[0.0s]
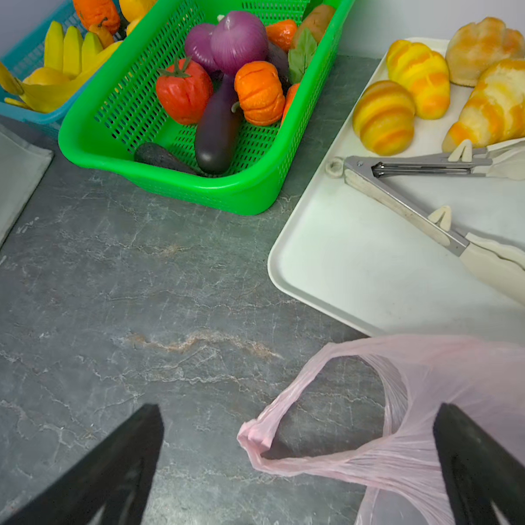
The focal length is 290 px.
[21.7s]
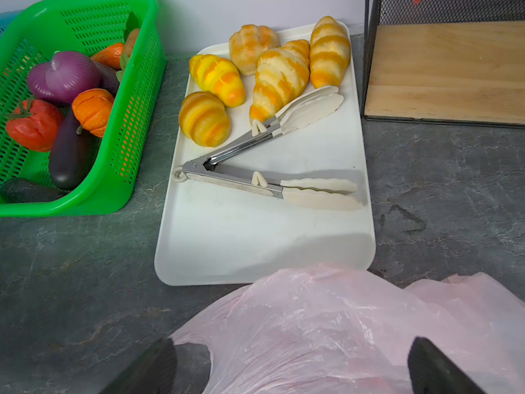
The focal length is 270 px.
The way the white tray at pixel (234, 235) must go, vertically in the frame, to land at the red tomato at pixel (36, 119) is up.
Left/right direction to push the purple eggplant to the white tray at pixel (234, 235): right.
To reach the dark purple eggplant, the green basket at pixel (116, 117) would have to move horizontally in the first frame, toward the right.
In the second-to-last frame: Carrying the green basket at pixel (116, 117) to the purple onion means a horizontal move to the right in the frame.
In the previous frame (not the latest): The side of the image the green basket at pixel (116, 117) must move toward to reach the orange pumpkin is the right.
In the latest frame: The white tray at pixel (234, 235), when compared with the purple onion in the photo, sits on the right.
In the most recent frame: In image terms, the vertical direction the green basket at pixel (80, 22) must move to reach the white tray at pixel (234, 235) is down.
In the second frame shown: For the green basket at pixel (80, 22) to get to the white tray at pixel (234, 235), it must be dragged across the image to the right.
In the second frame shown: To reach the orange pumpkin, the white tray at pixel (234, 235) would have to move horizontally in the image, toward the left.
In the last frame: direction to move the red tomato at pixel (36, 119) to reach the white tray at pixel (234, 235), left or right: right
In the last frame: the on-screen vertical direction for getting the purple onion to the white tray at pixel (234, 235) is down
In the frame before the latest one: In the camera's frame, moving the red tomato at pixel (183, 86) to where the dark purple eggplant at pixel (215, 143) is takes 5.0 cm right, 7.9 cm down and 3.4 cm back.
